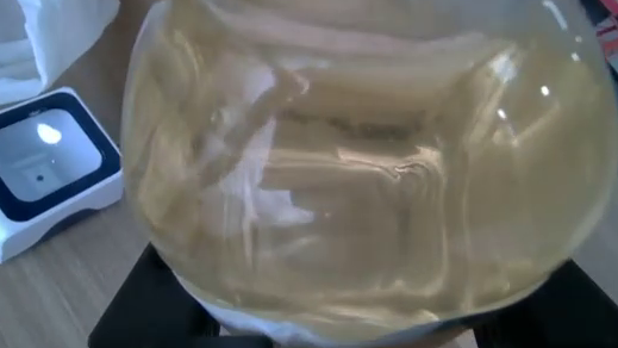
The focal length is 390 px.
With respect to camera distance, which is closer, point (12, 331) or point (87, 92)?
point (12, 331)

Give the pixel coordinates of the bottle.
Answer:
[372,160]

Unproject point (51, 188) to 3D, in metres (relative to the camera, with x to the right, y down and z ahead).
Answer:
(-0.197, 0.011, 0.291)

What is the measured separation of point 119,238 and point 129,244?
1.0 cm

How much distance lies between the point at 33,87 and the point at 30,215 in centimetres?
11.6

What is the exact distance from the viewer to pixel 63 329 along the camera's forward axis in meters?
0.303

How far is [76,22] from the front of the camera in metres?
0.362

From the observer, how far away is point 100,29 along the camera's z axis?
40.1cm

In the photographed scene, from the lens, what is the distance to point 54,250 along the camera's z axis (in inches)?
12.71

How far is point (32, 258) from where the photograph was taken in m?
0.313

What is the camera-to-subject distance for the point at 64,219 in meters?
0.310

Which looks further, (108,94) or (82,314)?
(108,94)

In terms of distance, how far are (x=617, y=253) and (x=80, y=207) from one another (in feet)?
1.357

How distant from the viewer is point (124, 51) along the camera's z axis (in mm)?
452

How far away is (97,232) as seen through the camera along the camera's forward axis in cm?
34.8

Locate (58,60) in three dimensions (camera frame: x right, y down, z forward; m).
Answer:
(-0.223, -0.101, 0.337)

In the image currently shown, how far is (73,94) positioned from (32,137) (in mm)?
49

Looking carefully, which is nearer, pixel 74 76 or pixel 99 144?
pixel 99 144
